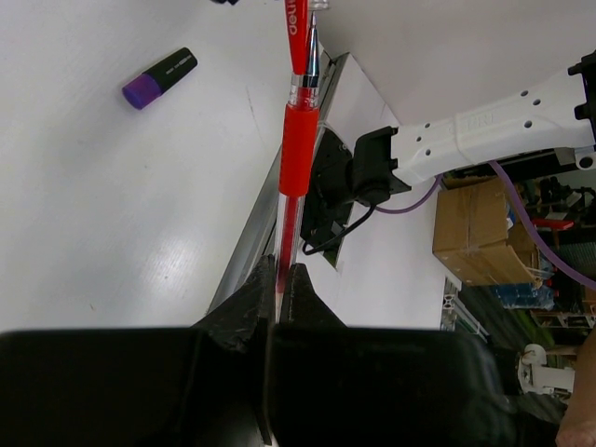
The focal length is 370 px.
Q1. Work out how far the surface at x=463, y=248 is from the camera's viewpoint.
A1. 786 mm

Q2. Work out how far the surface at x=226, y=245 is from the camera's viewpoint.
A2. 435 mm

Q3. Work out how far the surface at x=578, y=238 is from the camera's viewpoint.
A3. 3718 mm

